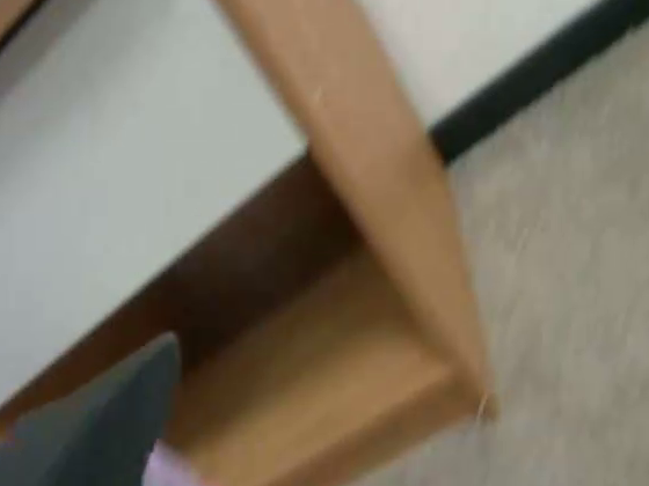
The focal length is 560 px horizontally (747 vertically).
- How far would I have to move to get from the spot at x=136, y=105 to the spot at x=509, y=10 in a straight line, in centimetres?
- ~47.4 cm
- How far would I have to move to get from the spot at x=611, y=464 to the spot at x=250, y=282 in a straight line, in centimetres?
- ~51.1 cm
- How far would I have to move to get from the spot at x=282, y=282 to the spot at x=293, y=410 in a straight line, in centimetres?
- ~17.8 cm
- For this image, determine the depth of the spot at x=611, y=464. [centimetres]
- ~43.4 cm
- What's the depth of the spot at x=250, y=282 in this frame, in centimetres?
- ~80.7 cm
